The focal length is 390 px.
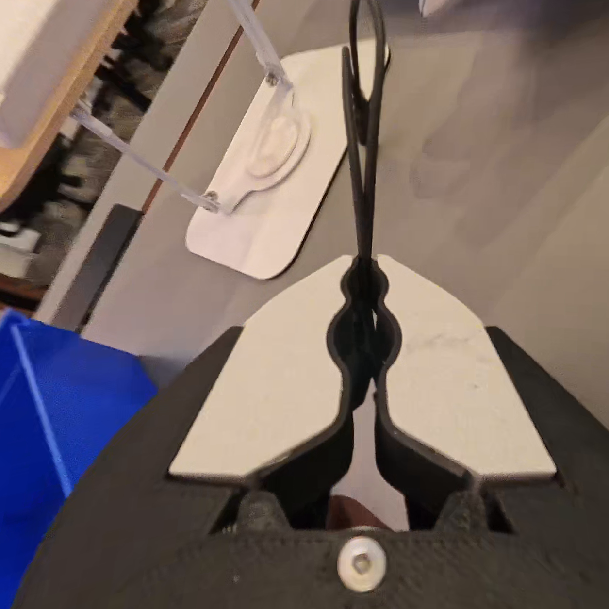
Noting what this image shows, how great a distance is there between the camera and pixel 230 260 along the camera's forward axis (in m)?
0.352

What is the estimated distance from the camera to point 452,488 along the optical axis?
0.204 feet

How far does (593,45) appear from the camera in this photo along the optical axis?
19.4 centimetres

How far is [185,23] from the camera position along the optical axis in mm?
3420

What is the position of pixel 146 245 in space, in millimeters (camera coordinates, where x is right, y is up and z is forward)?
(-171, 67, 476)

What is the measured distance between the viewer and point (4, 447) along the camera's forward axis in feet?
1.254

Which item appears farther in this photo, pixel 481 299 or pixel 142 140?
pixel 142 140

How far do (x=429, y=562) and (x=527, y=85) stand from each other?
264 millimetres

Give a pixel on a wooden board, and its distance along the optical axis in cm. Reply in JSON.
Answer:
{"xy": [46, 142], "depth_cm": 22.9}

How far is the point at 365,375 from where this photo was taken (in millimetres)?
190

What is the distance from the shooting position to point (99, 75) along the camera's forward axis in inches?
71.52

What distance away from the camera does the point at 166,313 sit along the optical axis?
0.401 metres

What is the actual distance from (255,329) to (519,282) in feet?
0.490

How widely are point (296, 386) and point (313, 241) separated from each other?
225mm

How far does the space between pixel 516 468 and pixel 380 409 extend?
25mm

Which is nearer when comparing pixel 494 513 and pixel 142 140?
pixel 494 513

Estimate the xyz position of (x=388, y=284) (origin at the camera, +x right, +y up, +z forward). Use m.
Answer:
(0.025, 0.006, 0.107)

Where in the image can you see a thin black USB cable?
[367, 128]
